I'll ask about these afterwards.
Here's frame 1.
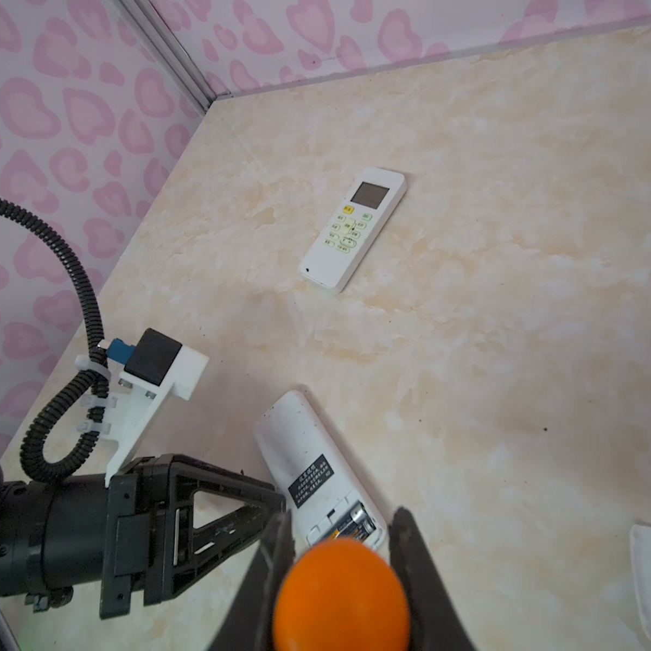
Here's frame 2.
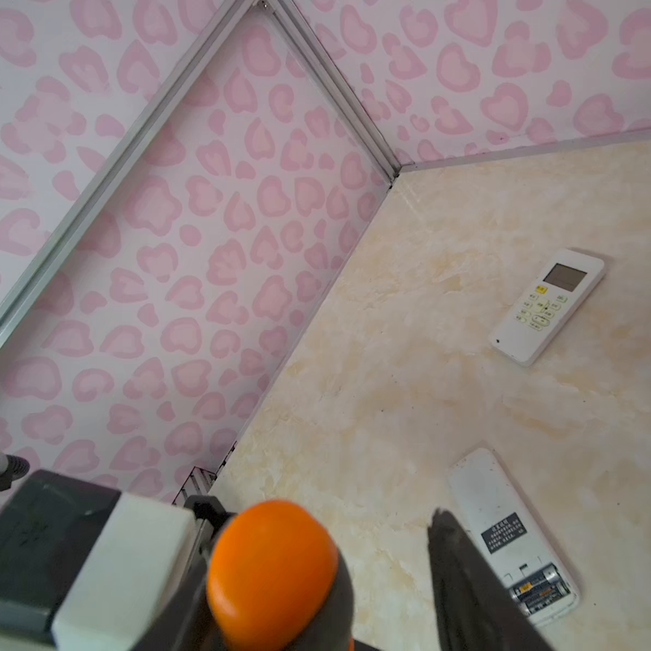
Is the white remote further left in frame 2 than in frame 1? No
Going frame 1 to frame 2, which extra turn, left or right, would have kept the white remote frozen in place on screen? Right
